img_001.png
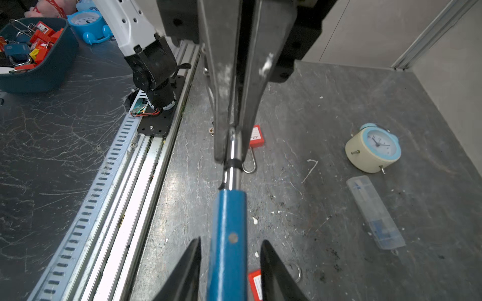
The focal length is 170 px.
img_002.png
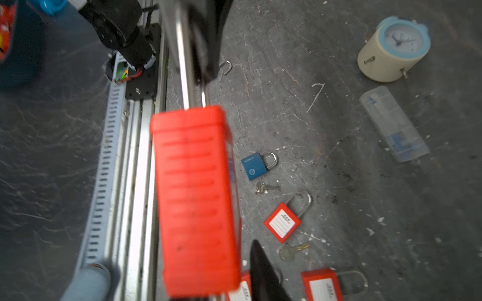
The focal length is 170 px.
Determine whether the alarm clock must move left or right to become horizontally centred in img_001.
left
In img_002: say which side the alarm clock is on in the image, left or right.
right
